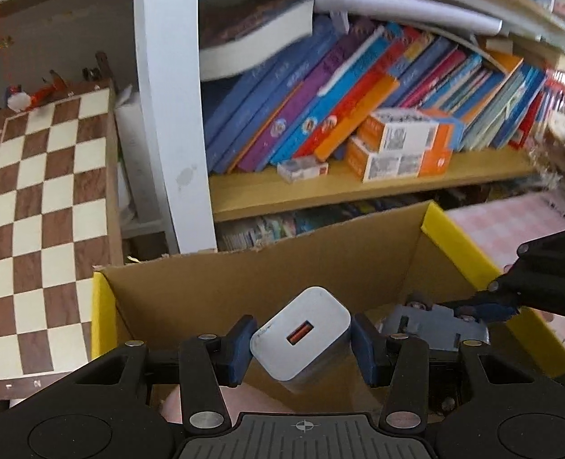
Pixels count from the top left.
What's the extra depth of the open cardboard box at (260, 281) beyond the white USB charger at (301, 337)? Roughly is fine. About 87 millimeters
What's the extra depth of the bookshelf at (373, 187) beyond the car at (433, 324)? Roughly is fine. About 241 millimeters
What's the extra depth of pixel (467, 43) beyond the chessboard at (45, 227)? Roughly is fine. About 155 millimeters
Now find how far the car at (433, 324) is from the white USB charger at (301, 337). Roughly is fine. About 74 millimeters
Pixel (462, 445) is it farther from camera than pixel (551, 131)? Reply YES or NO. NO
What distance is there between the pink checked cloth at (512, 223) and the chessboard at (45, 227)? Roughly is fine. About 577 millimeters
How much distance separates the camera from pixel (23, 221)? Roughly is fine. About 217 millimeters
